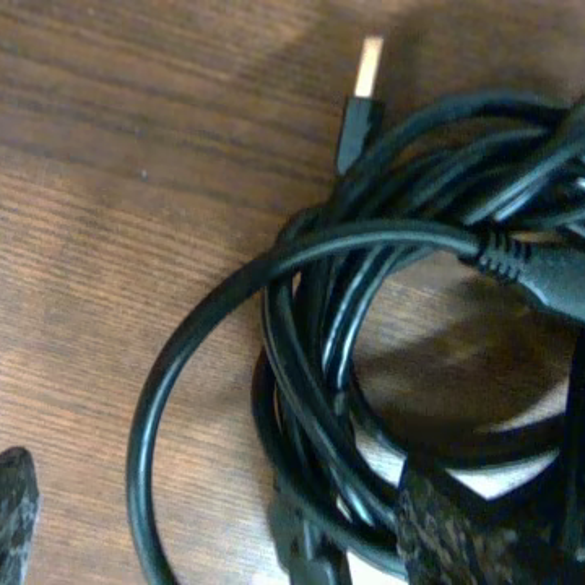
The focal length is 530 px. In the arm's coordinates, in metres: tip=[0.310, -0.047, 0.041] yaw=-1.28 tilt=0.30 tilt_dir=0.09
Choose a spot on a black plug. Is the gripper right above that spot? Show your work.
Black plug: at (567, 288)
Where the gripper would land: (212, 383)
Error right in the picture ≈ 0.076 m
Error up in the picture ≈ 0.033 m
Picture right, in the arm's axes = (cos(yaw), sin(yaw)) = (cos(-1.28), sin(-1.28)) = (0.287, -0.958)
Picture up, in the arm's axes = (-sin(yaw), cos(yaw)) = (0.958, 0.287)
Move = error right · picture right + error up · picture up = 0.076 · (0.287, -0.958) + 0.033 · (0.958, 0.287) = (0.053, -0.063) m
Goal = tip + move = (0.310, -0.047) + (0.053, -0.063) = (0.363, -0.110) m
Length of the move = √(0.053² + (-0.063)²) = 0.082 m
Lined up (within 0.02 m)? 0.082 ≥ 0.02, so no
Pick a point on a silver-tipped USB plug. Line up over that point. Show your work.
Silver-tipped USB plug: at (359, 78)
Where the gripper would land: (212, 383)
Error right in the picture ≈ 0.037 m
Error up in the picture ≈ 0.082 m
Picture right, in the arm's axes = (cos(yaw), sin(yaw)) = (cos(-1.28), sin(-1.28)) = (0.287, -0.958)
Picture up, in the arm's axes = (-sin(yaw), cos(yaw)) = (0.958, 0.287)
Move = error right · picture right + error up · picture up = 0.037 · (0.287, -0.958) + 0.082 · (0.958, 0.287) = (0.089, -0.012) m
Goal = tip + move = (0.310, -0.047) + (0.089, -0.012) = (0.399, -0.059) m
Length of the move = √(0.089² + (-0.012)²) = 0.090 m
Lined up to begin with (within 0.02 m)? 0.090 ≥ 0.02, so no
